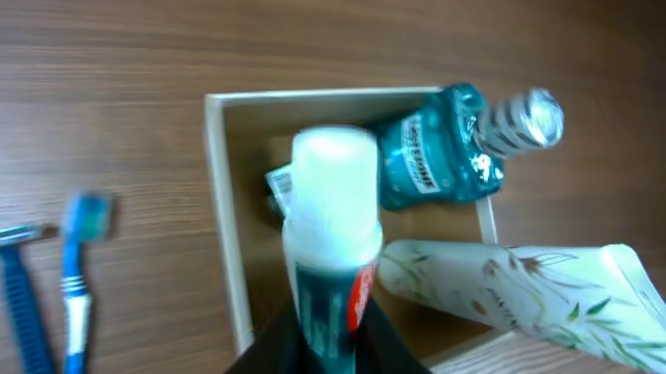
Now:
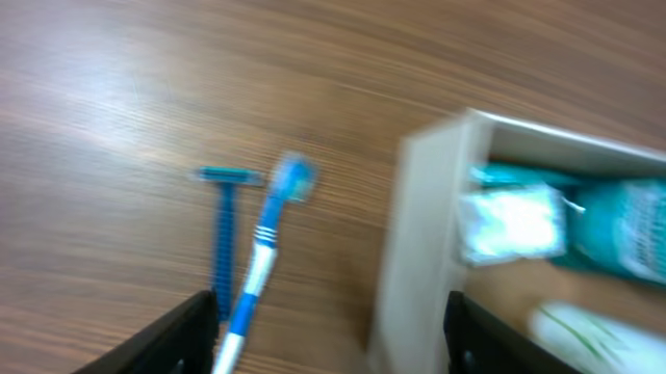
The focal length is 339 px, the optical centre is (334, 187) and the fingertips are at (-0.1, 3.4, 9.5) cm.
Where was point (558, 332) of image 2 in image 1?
[393, 269]
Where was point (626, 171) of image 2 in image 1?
[397, 108]
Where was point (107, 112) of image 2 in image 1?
out of view
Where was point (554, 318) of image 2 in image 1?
[390, 258]
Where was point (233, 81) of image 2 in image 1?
out of view
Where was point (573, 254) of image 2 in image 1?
[395, 193]
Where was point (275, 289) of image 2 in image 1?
[108, 336]
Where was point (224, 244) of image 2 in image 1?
[23, 312]
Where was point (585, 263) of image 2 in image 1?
[405, 197]
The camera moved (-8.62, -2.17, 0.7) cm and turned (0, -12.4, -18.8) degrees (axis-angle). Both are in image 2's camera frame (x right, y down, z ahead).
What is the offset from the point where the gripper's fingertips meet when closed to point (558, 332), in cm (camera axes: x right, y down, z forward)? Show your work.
Match in image 1: (393, 269)
Lens distortion: small
With the camera's turn undone = (393, 269) rotated by (0, 12.4, 18.8) degrees = (439, 301)
Disparity in x = 439 - 558 = -119 px
Pixels from centre = 439 - 334 = 105 px
Depth = (focal length * move right - pixels from centre * move ahead) / disparity = (339 * (-8.62) - 105 * 0.7) / (-119) = (-2922.18 - 73.5) / (-119) = -2995.68 / (-119) = 25.2 cm
Right of the camera ~ 16.9 cm
Down from the camera ~ 10.9 cm
From the fingertips = (right, down, depth) - fingertips = (16.9, 10.9, 25.2) - (-0.1, 3.4, 9.5) = (17.0, 7.5, 15.7) cm
If I closed now, would that point be between the fingertips? no
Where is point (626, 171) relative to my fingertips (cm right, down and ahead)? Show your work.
Match in image 1: (397, 108)
Lens distortion: small
With the camera's turn undone = (397, 108) rotated by (0, 12.4, 18.8) degrees = (501, 141)
Disparity in x = 501 - 626 = -125 px
Pixels from centre = 501 - 334 = 167 px
Depth = (focal length * move right - pixels from centre * move ahead) / disparity = (339 * (-8.62) - 167 * 0.7) / (-125) = (-2922.18 - 116.9) / (-125) = -3039.08 / (-125) = 24.3 cm
Right of the camera ~ 21.3 cm
Down from the camera ~ -1.2 cm
From the fingertips = (right, down, depth) - fingertips = (21.3, -1.2, 24.3) - (-0.1, 3.4, 9.5) = (21.4, -4.6, 14.8) cm
If I closed now, would that point be between the fingertips? no
